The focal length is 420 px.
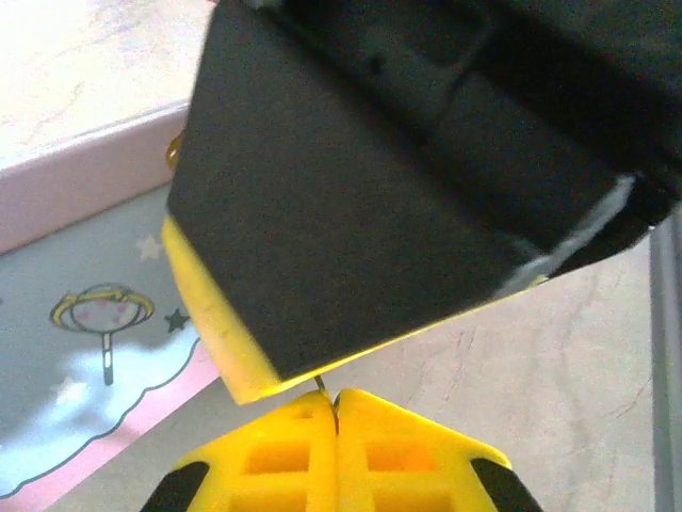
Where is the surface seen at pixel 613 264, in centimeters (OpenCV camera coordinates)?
(19.3, 0.5, 28.8)

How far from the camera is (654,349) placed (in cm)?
24.2

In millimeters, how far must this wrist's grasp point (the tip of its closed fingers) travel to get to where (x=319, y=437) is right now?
23

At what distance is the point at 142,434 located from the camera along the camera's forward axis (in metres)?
0.17

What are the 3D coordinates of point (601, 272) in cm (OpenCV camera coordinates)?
(18.0, 1.0, 28.0)

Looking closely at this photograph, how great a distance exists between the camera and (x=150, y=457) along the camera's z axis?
16.6 cm

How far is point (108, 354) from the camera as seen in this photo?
0.626 feet

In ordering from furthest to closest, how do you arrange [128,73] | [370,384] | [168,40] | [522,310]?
[168,40]
[128,73]
[522,310]
[370,384]

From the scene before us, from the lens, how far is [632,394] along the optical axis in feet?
0.72

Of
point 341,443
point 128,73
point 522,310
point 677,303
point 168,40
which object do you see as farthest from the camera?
point 168,40

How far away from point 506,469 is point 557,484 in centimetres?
15.6

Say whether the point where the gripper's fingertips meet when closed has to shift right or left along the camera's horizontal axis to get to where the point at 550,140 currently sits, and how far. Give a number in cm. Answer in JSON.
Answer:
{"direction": "right", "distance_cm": 2.4}

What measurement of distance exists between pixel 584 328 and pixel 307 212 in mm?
242

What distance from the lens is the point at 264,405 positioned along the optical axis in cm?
18.7

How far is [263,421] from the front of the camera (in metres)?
0.08

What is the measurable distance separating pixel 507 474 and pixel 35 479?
0.571 feet

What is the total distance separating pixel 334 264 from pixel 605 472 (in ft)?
0.66

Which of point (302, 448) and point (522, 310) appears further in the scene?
point (522, 310)

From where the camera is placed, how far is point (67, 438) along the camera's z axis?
16.5 cm

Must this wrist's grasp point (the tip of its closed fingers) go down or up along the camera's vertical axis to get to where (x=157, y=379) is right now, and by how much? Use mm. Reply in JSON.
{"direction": "down", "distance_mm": 20}

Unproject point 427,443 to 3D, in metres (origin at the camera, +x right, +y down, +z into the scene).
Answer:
(0.016, 0.031, 0.070)

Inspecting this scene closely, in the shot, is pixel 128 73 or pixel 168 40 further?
pixel 168 40

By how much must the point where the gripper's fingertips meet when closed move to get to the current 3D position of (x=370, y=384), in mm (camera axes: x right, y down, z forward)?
(16, 26, 108)

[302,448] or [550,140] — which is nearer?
[550,140]

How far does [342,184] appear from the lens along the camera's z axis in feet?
0.19

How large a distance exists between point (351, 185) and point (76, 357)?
0.603 feet
